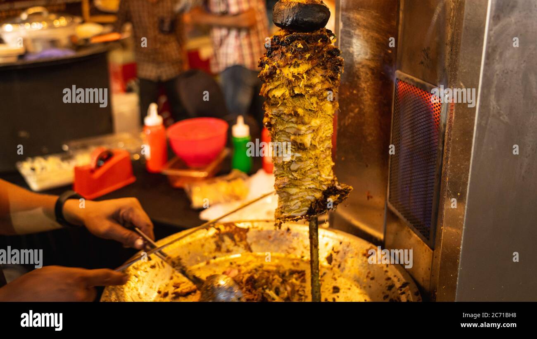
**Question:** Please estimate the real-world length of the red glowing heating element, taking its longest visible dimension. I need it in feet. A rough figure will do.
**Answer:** 1

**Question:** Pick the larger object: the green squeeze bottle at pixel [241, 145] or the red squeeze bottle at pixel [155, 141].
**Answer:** red squeeze bottle

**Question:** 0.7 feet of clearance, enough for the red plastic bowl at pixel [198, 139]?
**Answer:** yes

